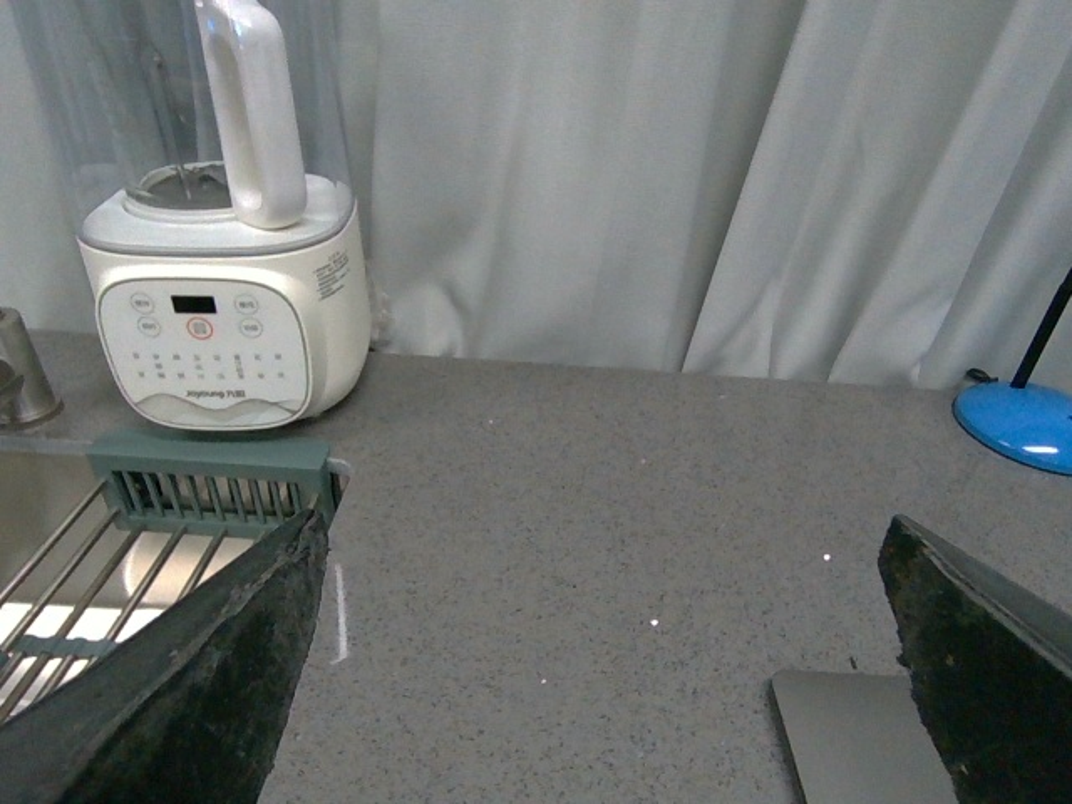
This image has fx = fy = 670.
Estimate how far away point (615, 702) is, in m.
0.384
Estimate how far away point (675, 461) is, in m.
0.578
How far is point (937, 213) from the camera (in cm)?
59.8
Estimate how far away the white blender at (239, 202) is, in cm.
50.4
